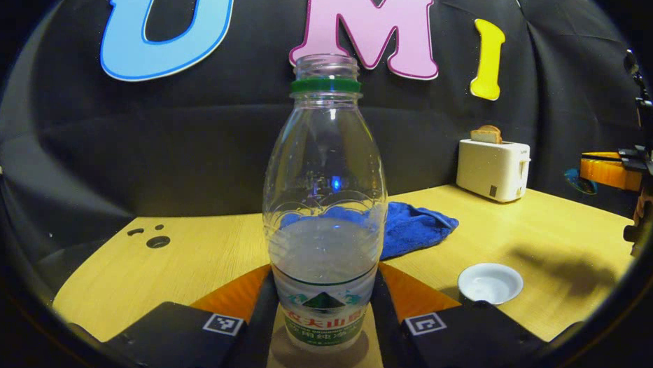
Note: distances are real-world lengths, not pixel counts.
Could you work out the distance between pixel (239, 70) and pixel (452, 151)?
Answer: ~58.0 cm
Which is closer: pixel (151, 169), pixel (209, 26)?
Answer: Pixel (209, 26) is closer to the camera.
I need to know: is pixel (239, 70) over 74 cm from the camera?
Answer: nope
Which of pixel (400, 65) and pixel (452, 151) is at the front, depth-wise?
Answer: Pixel (400, 65) is the nearer one.
